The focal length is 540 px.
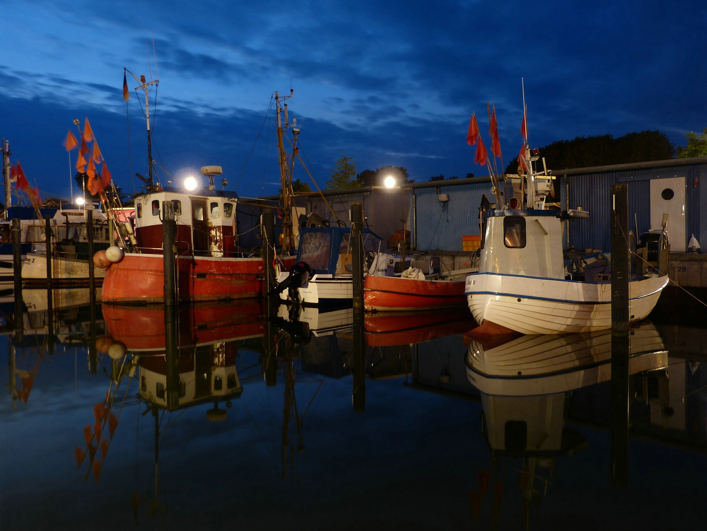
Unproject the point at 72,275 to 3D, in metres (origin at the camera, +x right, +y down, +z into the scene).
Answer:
(-12.30, 0.42, 23.50)

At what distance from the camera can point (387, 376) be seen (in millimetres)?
8766

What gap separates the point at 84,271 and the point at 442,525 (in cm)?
2337

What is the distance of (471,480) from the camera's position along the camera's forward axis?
4.87m

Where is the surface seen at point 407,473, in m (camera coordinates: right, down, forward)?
(0.51, 1.94, 5.01)

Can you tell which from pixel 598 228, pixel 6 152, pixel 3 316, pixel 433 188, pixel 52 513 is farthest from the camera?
pixel 6 152

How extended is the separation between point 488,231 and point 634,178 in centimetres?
1079

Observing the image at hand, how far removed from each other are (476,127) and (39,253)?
2236cm

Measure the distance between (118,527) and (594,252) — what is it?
17.8 m

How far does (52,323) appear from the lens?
14.4 metres

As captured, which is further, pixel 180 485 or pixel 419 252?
pixel 419 252

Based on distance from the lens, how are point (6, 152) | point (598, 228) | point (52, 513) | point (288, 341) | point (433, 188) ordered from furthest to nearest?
point (6, 152)
point (433, 188)
point (598, 228)
point (288, 341)
point (52, 513)

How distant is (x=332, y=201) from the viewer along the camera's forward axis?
27.9 metres

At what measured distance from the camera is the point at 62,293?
21297 millimetres

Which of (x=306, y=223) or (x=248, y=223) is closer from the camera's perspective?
(x=306, y=223)

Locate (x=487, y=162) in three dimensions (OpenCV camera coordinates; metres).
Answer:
(3.07, -2.37, 12.29)

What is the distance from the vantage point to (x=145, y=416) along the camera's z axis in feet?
22.6

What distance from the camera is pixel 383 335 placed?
12047 millimetres

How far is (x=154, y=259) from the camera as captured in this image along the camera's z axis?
16266 mm

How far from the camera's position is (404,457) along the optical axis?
17.8 feet

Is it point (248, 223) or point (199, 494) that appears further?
point (248, 223)

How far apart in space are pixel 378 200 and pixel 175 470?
21.8 m

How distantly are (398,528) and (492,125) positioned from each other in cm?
1009
